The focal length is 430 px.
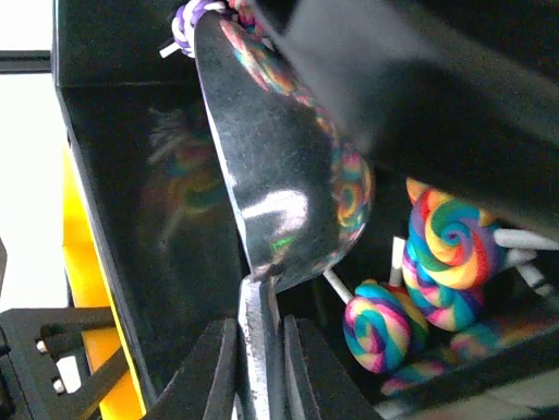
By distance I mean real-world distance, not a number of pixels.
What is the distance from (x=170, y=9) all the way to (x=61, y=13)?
1.48 inches

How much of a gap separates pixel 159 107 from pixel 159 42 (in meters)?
0.03

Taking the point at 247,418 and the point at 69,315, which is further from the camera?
the point at 69,315

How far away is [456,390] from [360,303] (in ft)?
0.17

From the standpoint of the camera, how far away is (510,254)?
0.322 ft

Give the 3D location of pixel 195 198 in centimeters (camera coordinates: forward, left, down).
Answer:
(15.9, 3.2, -0.5)

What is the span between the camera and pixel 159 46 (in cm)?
16.3

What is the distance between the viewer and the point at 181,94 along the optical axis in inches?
7.08

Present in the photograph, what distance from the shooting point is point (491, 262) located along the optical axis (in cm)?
9.8

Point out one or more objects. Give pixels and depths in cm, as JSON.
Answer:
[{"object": "metal spoon", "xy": [282, 170], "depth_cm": 10.1}]

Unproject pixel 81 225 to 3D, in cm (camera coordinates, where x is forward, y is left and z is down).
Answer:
(22.6, 10.8, 0.8)

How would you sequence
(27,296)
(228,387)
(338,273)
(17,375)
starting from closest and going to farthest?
1. (228,387)
2. (338,273)
3. (17,375)
4. (27,296)

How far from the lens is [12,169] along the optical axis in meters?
0.62

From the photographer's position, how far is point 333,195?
0.10 meters

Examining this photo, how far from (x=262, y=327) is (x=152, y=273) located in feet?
0.22

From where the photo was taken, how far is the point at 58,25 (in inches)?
5.53

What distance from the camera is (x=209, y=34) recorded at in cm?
11.4

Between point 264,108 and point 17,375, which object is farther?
point 17,375
